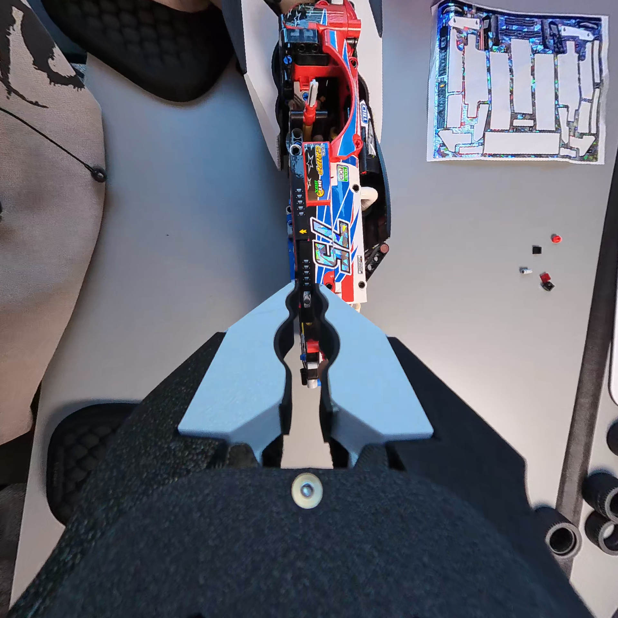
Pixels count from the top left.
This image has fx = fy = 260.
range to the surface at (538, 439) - 29.6cm
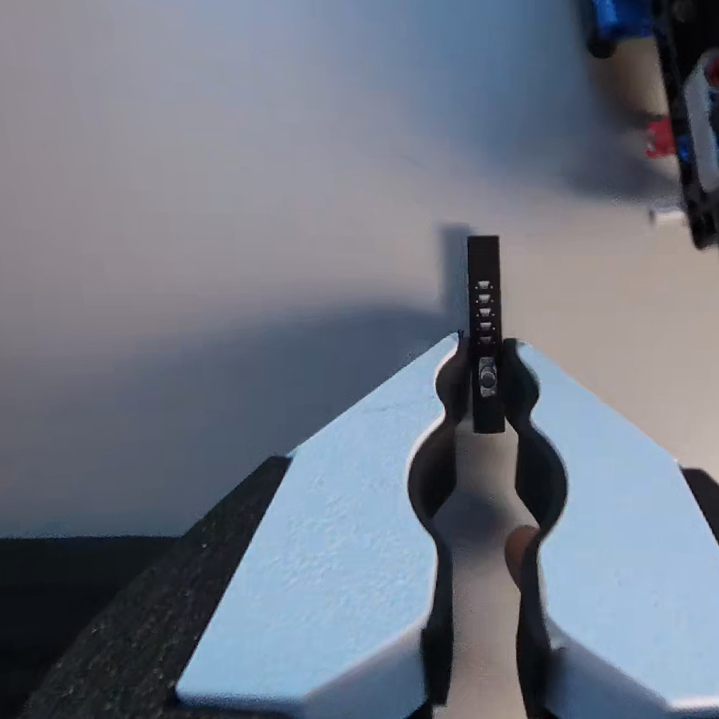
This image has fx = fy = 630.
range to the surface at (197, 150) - 18.1cm
